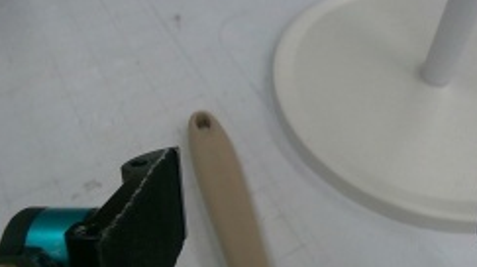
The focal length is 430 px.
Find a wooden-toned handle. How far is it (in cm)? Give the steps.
Location: (220, 179)
Opposite edges: (226, 259), (263, 247)
Apparent span = √((263 − 226)² + (259 − 247)²) = 39 px
True span ≈ 1.8 cm
Depth = focal length × true span ÷ apparent span = 430 × 1.8 ÷ 39 = 19.8 cm
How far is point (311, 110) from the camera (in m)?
0.246
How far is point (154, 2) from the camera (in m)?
0.320
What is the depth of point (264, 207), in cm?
22.2
